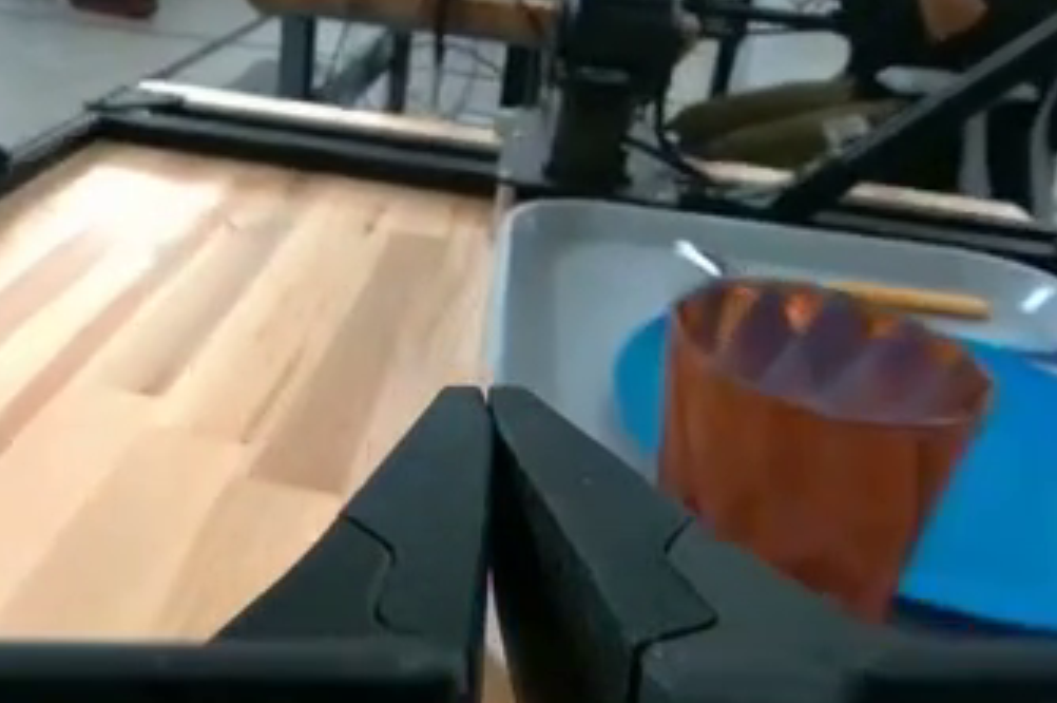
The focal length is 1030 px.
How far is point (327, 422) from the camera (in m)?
0.45
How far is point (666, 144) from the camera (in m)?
0.75
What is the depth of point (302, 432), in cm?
44.4
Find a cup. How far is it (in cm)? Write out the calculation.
Location: (840, 457)
Edge pixels: (669, 359), (938, 494)
Span in the image = sqrt((938 - 669)**2 + (494 - 359)**2) = 301 px
True span ~ 8.0 cm
Distance = focal length * true span / span in the image = 1030 * 8.0 / 301 = 27.4 cm
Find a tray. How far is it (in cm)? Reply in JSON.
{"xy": [593, 277], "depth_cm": 62.0}
